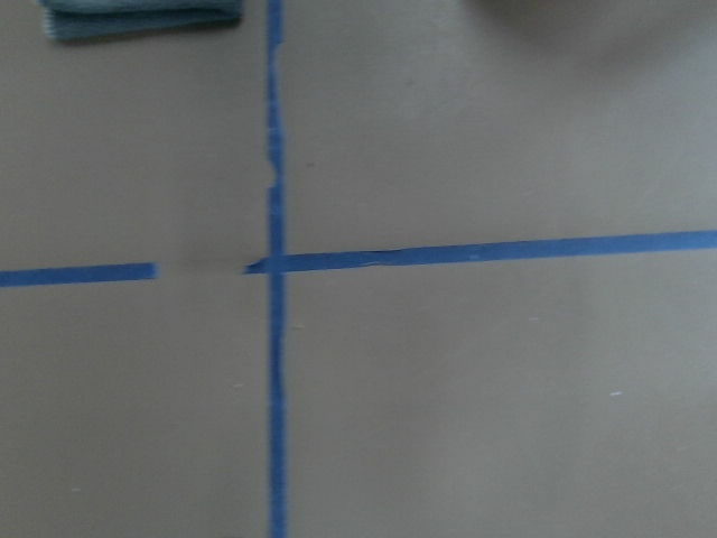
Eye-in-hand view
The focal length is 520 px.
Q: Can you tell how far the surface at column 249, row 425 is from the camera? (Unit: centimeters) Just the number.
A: 29.7
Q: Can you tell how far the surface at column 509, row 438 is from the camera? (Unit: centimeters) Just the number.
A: 28.5
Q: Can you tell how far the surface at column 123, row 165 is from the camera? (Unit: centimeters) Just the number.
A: 31.2
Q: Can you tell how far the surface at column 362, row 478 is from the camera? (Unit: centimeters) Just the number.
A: 29.0
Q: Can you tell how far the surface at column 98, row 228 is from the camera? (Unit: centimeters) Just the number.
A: 31.1
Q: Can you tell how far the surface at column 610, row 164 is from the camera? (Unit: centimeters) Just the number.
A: 29.1
